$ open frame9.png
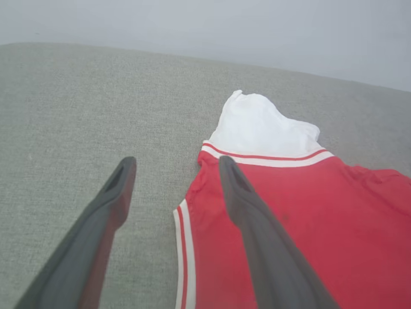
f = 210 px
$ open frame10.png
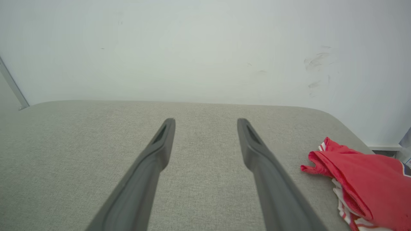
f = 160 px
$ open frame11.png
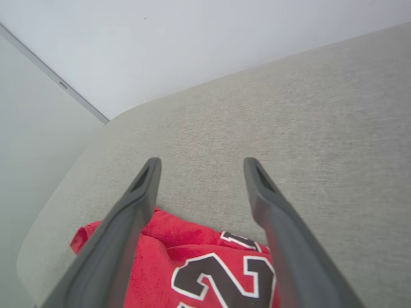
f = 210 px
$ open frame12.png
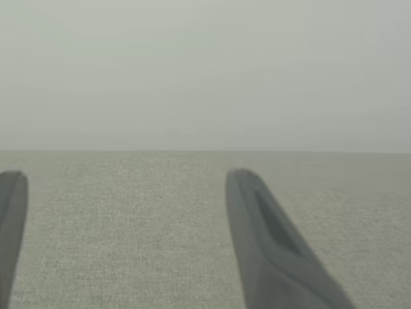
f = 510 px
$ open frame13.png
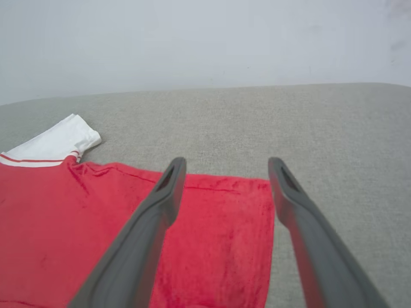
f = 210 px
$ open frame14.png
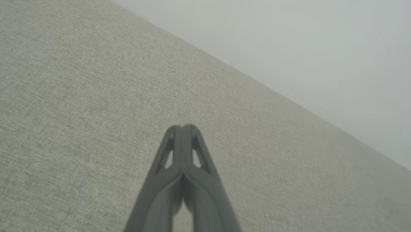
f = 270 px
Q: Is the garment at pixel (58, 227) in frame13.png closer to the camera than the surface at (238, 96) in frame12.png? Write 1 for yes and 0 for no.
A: 1
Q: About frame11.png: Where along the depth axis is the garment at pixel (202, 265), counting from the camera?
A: 17.2 centimeters.
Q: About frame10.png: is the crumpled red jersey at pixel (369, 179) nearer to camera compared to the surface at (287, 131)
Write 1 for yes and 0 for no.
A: 1
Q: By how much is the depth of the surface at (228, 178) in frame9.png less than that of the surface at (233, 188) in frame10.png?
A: 15.9 centimeters.
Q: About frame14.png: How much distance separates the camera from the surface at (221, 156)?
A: 27.2 centimeters.
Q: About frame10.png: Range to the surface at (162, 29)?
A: 58.0 centimeters.
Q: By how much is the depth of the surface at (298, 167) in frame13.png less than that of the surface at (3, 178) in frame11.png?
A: 47.7 centimeters.
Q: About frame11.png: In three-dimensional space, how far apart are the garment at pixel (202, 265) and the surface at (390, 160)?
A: 17.6 centimeters.
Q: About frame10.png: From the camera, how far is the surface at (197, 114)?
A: 44.8 centimeters.
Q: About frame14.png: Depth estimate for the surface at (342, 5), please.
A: 57.6 centimeters.
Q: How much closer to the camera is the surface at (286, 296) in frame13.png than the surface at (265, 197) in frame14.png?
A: 10.2 centimeters.
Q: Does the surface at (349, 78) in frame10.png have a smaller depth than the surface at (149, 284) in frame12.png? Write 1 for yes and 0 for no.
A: 0
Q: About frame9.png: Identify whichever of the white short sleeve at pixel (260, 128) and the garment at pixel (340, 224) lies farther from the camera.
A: The white short sleeve.
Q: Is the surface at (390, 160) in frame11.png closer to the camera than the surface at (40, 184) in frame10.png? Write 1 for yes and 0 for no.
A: 1
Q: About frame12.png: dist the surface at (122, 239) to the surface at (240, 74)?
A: 35.3 centimeters.
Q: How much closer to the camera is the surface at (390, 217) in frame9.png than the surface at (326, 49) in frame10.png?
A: 29.5 centimeters.
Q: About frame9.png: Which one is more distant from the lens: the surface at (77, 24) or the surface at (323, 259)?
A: The surface at (77, 24).
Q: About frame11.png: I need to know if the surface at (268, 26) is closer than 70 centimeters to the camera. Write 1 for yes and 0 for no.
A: 1
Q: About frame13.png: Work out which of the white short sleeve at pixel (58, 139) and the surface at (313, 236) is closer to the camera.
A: The surface at (313, 236).
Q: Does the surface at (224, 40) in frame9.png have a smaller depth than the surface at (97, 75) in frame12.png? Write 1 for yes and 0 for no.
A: 1
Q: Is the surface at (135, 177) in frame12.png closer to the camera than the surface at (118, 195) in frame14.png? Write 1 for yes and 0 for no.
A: 0
